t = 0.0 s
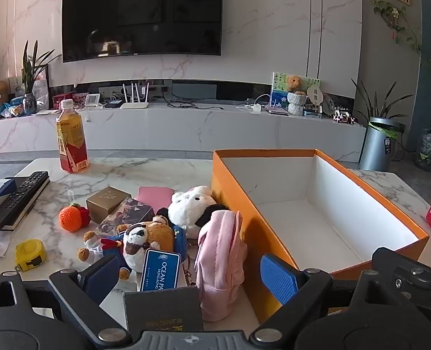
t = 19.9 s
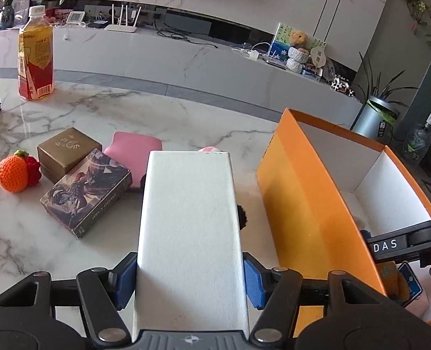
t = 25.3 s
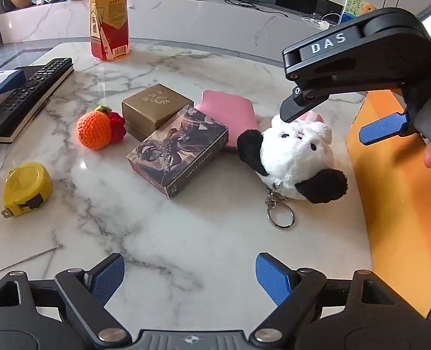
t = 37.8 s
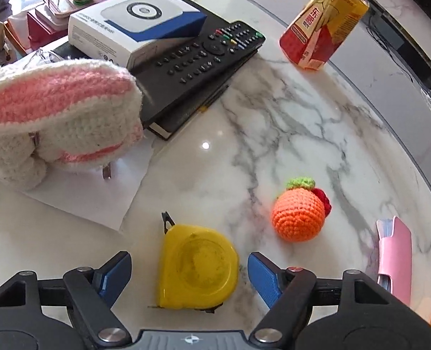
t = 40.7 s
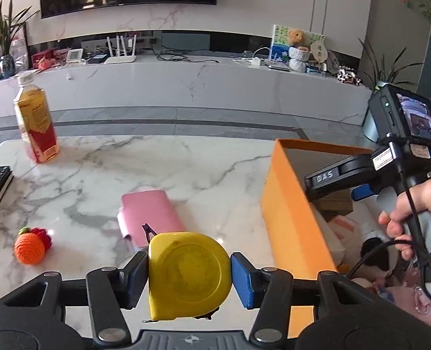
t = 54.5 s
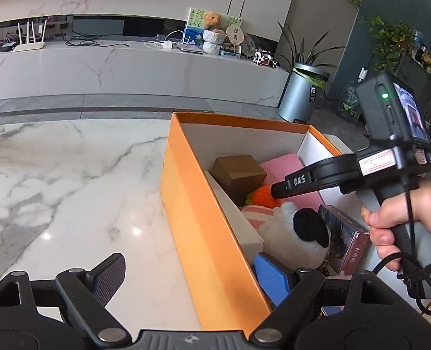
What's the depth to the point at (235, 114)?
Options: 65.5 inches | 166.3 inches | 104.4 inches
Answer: 65.5 inches
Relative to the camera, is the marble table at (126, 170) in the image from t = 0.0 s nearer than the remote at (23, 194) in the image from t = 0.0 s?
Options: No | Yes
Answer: No
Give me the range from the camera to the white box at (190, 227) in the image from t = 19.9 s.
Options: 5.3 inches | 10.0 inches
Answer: 5.3 inches
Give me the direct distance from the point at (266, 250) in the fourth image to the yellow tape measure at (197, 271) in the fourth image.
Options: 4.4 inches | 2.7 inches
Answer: 2.7 inches
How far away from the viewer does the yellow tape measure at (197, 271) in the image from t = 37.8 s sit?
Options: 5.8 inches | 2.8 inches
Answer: 5.8 inches
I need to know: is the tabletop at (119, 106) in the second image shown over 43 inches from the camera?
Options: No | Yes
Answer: No
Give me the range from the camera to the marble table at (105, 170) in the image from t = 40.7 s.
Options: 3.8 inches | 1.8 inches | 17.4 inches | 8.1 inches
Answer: 17.4 inches
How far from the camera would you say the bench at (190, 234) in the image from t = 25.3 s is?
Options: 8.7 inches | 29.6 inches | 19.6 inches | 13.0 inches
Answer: 8.7 inches
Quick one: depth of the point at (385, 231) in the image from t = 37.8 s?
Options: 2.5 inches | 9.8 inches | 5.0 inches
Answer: 9.8 inches
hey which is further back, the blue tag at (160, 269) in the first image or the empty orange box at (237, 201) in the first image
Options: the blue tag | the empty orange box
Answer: the empty orange box
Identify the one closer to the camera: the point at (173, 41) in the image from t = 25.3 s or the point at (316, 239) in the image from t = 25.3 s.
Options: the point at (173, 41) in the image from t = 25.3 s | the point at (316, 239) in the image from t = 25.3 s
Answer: the point at (316, 239) in the image from t = 25.3 s
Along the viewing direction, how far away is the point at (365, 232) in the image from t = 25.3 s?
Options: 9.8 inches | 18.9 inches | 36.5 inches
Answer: 9.8 inches
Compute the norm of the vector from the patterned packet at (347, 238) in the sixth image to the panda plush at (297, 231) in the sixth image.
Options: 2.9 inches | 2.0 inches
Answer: 2.9 inches
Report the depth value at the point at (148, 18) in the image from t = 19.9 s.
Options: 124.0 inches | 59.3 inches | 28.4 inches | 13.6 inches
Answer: 59.3 inches
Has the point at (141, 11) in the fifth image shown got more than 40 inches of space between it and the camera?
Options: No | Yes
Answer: Yes
